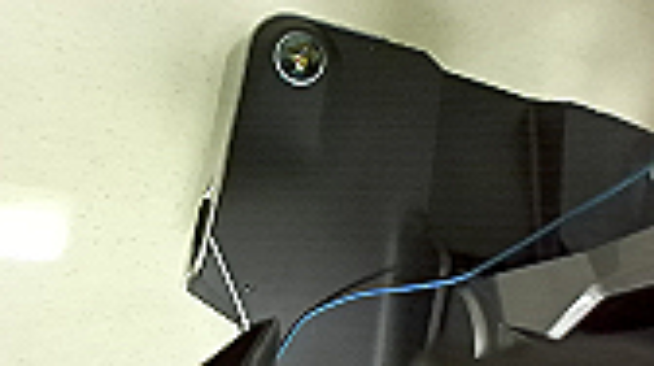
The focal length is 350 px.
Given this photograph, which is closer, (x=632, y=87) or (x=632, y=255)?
(x=632, y=255)

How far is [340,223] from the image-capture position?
368 millimetres

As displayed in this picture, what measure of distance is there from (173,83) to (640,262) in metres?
0.66

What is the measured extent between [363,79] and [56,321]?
622 millimetres

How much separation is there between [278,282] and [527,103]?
0.44 metres

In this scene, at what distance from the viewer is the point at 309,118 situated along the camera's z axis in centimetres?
37.8

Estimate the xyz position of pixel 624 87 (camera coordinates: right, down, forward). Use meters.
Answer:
(0.769, -0.247, 0.910)

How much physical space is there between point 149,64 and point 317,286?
0.51 meters

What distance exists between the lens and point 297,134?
0.37m

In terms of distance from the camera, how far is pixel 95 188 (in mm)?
594

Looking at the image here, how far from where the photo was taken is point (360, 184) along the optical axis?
38.0 centimetres

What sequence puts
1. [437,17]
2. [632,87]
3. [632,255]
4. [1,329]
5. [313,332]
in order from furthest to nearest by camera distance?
1. [632,87]
2. [437,17]
3. [1,329]
4. [313,332]
5. [632,255]

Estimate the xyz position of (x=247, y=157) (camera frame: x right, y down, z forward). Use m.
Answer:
(-0.080, -0.026, 0.356)

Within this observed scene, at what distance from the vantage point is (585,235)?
0.49m

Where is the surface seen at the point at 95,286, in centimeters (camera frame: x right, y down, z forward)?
(-38.8, 17.3, 59.1)

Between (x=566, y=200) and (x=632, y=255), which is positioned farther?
(x=566, y=200)

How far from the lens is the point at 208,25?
0.64 m

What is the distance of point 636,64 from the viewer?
0.92m

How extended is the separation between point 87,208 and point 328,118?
467 millimetres

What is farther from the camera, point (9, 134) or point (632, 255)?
point (9, 134)

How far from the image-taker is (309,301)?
348 millimetres

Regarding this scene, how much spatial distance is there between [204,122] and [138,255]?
0.26m

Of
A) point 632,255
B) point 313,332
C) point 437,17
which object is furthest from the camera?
point 437,17
